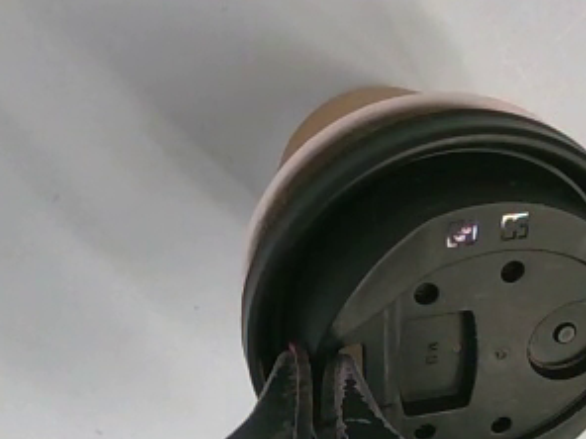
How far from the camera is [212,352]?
281 millimetres

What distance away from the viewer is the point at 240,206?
0.865 ft

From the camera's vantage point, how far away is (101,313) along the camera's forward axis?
27.4 centimetres

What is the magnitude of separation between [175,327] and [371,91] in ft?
0.353

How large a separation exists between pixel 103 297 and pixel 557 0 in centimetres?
18.0

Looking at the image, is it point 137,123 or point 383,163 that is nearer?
point 383,163

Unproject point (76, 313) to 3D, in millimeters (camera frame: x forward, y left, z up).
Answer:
(273, 76, -33)

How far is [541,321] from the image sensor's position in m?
0.153

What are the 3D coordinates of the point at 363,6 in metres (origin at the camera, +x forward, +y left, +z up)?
(0.244, -0.022, 0.066)

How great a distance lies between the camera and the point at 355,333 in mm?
143

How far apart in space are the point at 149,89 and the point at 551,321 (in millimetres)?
149

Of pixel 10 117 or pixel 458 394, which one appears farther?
pixel 10 117

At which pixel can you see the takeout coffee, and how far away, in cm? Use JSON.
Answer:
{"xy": [450, 303], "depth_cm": 14.7}

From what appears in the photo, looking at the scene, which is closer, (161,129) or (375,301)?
(375,301)

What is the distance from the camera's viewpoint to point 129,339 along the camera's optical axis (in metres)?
0.278

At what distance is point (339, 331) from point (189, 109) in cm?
13.1

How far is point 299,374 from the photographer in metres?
0.126

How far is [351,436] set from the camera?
98 mm
